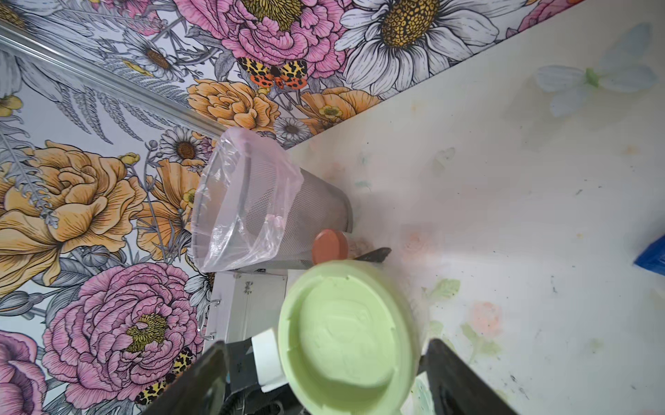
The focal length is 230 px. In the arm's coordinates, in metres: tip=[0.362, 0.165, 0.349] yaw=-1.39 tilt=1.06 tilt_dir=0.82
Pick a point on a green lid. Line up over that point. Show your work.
Green lid: at (349, 352)
Going straight down, the gripper lands at: (379, 339)
Error right in the picture ≈ -0.019 m
Error up in the picture ≈ -0.008 m
Picture right, in the arm's axes = (cos(yaw), sin(yaw)) = (cos(-1.39), sin(-1.39)) = (0.180, -0.984)
Picture up, in the arm's axes = (-sin(yaw), cos(yaw)) = (0.984, 0.180)
Move = error right * picture right + error up * picture up = -0.019 * (0.180, -0.984) + (-0.008) * (0.984, 0.180) = (-0.011, 0.017) m
Target = tip + move = (0.362, 0.165) + (-0.011, 0.017) = (0.351, 0.182) m
Length of the move = sqrt((-0.011)^2 + 0.017^2) = 0.02025 m
Lined up already (within 0.02 m)? 0.02025 >= 0.02, so no
